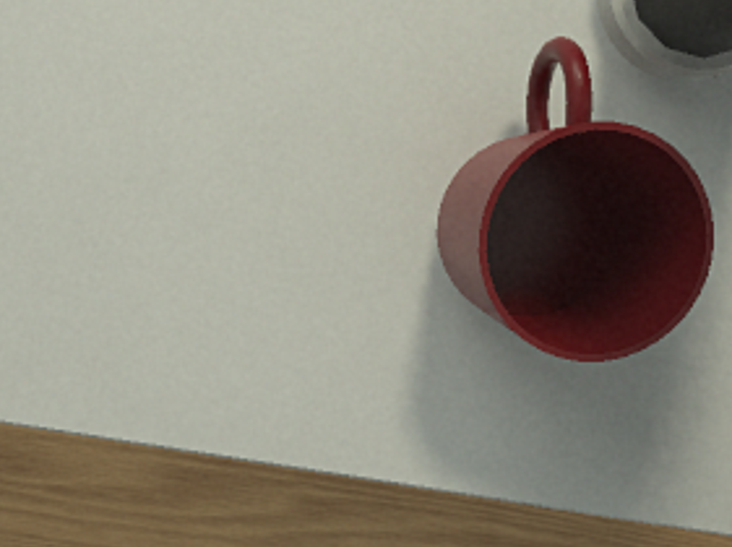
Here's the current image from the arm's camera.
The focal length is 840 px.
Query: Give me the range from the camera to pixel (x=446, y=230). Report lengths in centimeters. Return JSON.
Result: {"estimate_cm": 38.1}
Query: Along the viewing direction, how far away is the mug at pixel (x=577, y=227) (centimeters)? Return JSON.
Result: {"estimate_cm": 41.0}
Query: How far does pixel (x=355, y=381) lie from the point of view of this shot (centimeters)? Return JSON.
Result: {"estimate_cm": 41.3}
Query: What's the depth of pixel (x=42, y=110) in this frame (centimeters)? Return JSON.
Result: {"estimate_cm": 38.8}
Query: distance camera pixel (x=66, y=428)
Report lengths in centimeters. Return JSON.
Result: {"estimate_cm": 40.5}
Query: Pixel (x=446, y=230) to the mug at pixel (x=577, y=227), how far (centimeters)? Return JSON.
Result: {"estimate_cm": 7.2}
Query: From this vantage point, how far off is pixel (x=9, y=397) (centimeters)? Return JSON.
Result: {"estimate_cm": 40.1}
